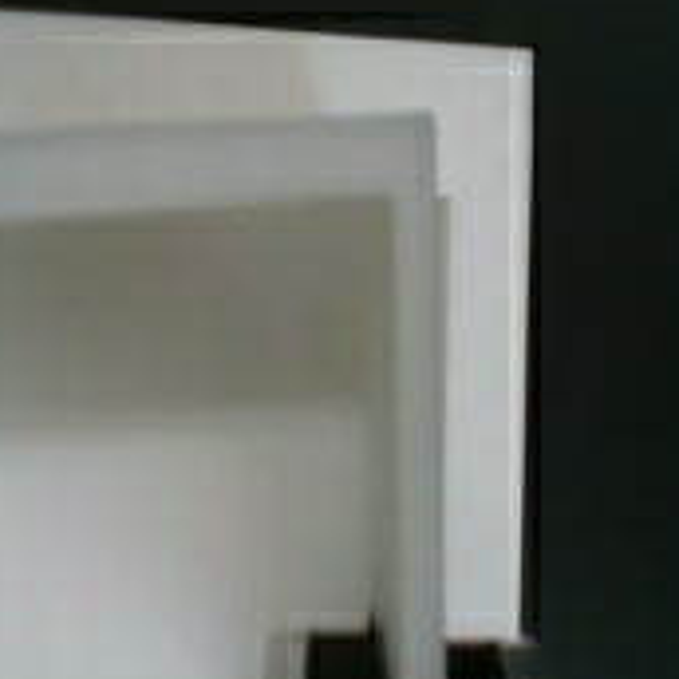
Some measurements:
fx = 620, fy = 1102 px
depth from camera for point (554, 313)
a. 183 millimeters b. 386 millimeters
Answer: a.
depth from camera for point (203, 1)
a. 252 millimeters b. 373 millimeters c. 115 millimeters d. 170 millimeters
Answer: d.
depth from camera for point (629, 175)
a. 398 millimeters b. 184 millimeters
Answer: b.
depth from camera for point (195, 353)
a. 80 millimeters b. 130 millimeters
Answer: b.
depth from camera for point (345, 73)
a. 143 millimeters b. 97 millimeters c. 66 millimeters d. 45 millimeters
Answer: a.
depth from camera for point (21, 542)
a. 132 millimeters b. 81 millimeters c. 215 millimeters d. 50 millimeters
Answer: a.
